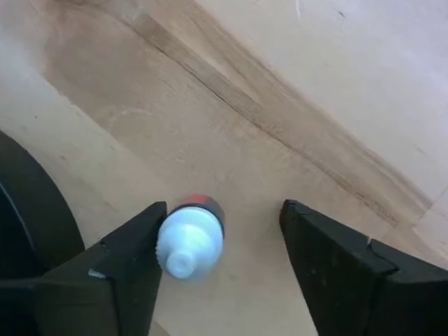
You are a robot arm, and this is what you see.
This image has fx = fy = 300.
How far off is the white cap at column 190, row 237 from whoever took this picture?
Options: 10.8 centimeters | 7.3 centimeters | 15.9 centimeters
7.3 centimeters
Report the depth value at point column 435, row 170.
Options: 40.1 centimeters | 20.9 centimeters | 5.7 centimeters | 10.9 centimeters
10.9 centimeters
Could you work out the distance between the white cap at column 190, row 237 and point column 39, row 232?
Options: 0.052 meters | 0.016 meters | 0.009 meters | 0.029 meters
0.052 meters
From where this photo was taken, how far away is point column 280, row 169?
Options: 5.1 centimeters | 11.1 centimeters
11.1 centimeters
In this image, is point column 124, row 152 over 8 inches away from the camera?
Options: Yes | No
No
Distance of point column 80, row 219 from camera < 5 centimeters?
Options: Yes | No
No
